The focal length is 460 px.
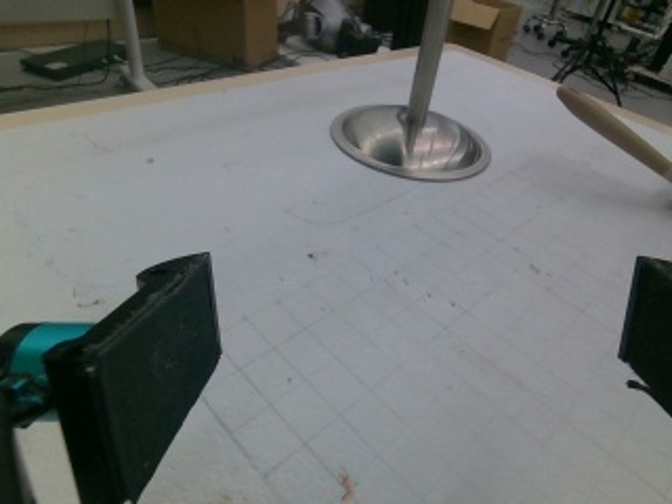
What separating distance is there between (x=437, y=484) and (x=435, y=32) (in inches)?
12.81

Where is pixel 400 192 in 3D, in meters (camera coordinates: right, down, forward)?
(0.050, -0.046, 0.352)

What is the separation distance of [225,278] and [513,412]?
6.55 inches

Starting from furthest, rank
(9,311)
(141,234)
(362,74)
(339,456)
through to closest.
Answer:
(362,74), (141,234), (9,311), (339,456)

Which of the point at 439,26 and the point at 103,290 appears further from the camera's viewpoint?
the point at 439,26

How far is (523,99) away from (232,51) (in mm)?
1949

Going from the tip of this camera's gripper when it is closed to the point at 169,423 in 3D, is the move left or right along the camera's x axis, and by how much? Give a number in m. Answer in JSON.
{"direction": "left", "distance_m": 0.046}

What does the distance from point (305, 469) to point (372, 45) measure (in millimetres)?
2464

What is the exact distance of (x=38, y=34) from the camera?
2.04m

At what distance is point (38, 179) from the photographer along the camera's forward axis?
0.32m

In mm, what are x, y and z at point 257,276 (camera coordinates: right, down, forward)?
(-44, 14, 265)

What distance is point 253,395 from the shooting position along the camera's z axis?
20.6 centimetres

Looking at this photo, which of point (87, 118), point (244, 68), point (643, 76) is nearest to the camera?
point (87, 118)

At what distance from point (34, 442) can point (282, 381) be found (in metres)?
0.10

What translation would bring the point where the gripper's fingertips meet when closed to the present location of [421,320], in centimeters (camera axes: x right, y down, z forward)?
(2.8, 3.0, 13.8)

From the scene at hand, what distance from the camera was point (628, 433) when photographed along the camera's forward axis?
20.5 centimetres

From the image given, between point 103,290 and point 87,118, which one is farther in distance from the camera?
point 87,118

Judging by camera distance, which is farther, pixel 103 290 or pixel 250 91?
pixel 250 91

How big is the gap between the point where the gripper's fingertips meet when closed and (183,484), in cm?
12.7

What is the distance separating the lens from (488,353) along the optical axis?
9.29 inches

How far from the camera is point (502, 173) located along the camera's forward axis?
1.300ft

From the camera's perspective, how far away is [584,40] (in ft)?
9.05

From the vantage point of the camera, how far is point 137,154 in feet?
1.17

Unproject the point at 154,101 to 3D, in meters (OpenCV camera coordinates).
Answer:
(-0.165, -0.137, 0.430)

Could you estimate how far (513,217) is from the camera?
341mm

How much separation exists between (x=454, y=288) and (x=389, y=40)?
248.9cm

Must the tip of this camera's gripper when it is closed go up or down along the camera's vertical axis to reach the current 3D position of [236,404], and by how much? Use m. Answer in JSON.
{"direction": "down", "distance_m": 0.059}
